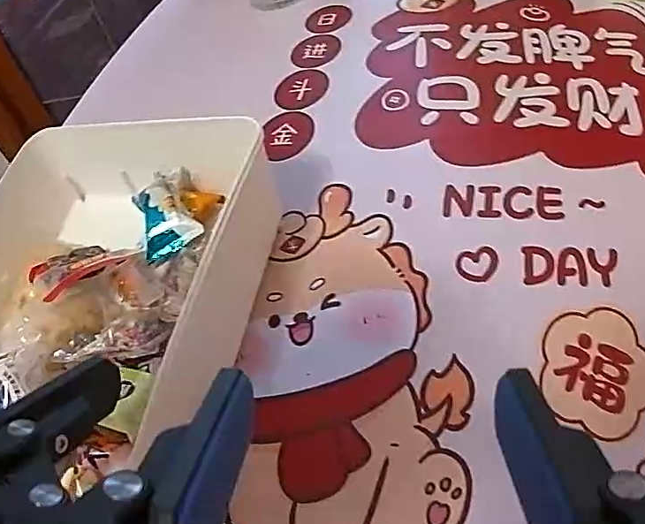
Input: Could you estimate how far point x=459, y=269 is from the camera in centimeters? Just the number.
Output: 35.7
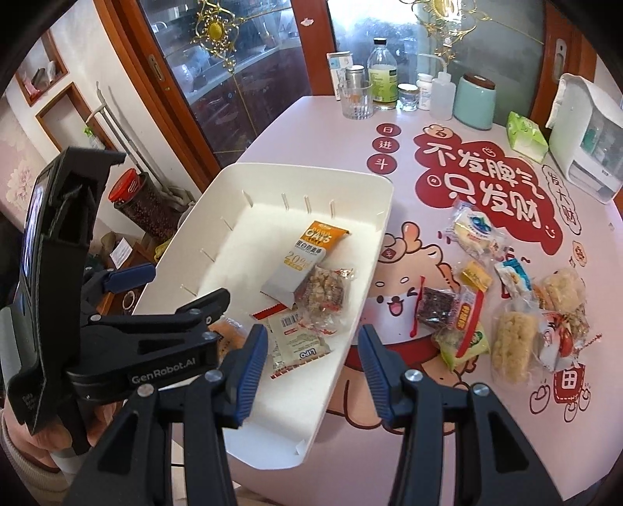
Input: Could you estimate how far point x=454, y=378 is from the camera in centimeters? Just the number.
Output: 20.9
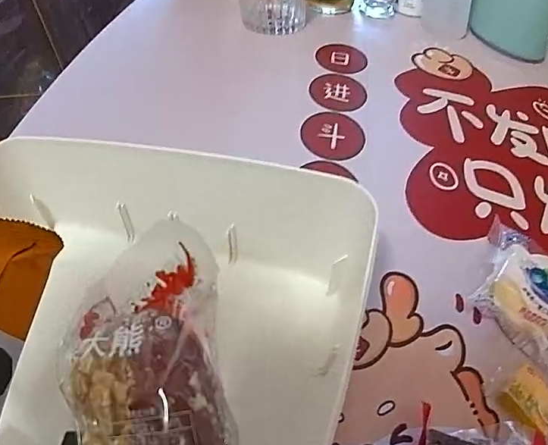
Input: Could you estimate how far point x=209, y=424 is from the camera in centimeters? Just the number.
Output: 8.8
